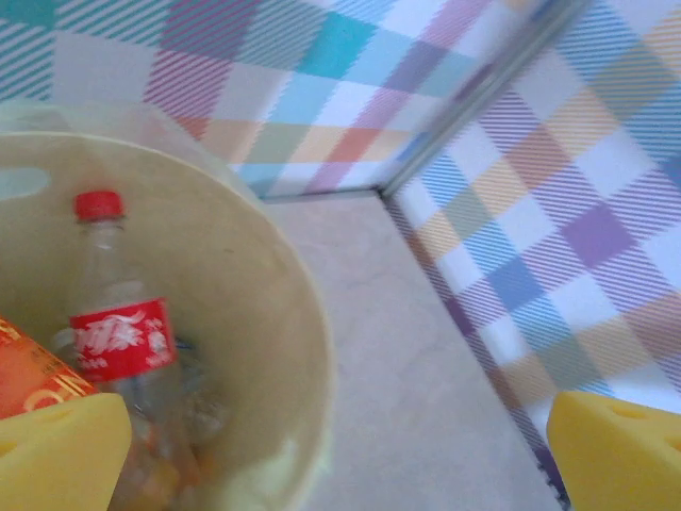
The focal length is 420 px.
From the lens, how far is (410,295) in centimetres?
83.0

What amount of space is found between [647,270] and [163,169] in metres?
0.739

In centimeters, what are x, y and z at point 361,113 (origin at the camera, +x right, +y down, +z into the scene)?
(4.5, -23.9, 69.4)

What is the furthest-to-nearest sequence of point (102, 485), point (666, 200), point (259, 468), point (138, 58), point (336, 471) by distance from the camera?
1. point (666, 200)
2. point (336, 471)
3. point (138, 58)
4. point (259, 468)
5. point (102, 485)

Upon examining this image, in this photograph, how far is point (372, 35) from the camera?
545 millimetres

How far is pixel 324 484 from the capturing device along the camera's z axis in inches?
20.99

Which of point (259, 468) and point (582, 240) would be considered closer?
point (259, 468)

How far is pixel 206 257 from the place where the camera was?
348mm

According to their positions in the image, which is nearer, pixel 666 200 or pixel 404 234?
pixel 666 200

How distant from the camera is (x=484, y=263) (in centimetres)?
87.3

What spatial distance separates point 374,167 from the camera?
0.895m

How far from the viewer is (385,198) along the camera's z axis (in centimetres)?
99.5

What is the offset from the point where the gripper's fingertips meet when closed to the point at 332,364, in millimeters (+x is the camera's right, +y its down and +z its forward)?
(-2, 34, 177)

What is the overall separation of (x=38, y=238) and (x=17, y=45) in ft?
0.576

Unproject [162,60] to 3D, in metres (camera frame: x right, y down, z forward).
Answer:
(-0.178, -0.203, 0.428)

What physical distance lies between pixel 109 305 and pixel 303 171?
0.538 meters

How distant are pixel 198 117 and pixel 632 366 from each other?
793 millimetres

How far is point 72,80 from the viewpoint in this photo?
40.0cm

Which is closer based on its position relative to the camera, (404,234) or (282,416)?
(282,416)

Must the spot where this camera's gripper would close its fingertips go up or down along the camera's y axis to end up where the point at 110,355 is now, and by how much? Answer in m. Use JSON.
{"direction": "down", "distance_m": 0.027}

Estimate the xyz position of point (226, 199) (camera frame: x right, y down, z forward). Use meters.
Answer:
(-0.080, -0.042, 0.307)

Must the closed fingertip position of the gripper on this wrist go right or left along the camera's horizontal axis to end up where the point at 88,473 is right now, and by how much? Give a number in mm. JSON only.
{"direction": "left", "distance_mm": 48}

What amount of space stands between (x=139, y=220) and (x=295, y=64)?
311 mm

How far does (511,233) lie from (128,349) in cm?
74.5

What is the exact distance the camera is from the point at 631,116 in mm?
656

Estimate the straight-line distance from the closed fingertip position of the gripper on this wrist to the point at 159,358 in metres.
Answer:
0.225

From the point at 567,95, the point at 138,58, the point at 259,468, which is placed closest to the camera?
the point at 259,468
